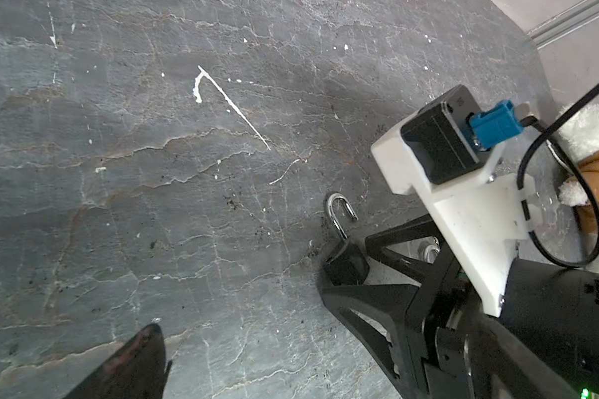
[INFO] jaw tip to the lock at pixel [344, 267] distance (millimeters): 141
